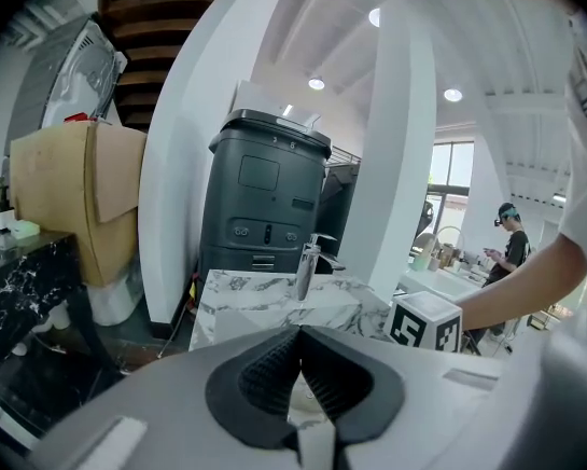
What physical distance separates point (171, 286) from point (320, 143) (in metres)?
0.934

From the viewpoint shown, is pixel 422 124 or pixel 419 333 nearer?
pixel 419 333

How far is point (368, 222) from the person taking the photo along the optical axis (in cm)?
61.4

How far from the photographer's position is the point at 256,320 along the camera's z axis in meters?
0.326

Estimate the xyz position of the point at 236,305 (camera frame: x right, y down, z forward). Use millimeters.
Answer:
(-126, 152, 324)

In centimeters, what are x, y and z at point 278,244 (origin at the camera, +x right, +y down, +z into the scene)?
(-7.0, 4.2, 74.8)

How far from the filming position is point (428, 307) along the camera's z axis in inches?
5.65

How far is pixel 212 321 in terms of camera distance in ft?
0.696

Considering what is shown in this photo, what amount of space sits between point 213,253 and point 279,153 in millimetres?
511

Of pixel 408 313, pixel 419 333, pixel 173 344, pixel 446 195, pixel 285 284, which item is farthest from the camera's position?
pixel 446 195

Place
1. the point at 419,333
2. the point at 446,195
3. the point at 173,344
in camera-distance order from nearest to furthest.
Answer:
the point at 419,333, the point at 173,344, the point at 446,195

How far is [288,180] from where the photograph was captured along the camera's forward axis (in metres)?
0.701

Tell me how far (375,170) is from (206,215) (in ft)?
2.430

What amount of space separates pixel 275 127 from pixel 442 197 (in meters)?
6.554

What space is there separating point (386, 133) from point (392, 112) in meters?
0.097

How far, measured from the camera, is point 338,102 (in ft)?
14.674

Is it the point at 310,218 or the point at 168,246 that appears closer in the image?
the point at 168,246

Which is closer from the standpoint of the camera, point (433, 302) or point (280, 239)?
point (433, 302)

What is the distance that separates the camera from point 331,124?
465.8cm

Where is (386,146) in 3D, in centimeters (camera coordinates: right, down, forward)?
(36.4, -36.4, 55.6)

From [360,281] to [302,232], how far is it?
1.265 feet

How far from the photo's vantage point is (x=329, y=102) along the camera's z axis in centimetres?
443.9

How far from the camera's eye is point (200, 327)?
0.637 feet
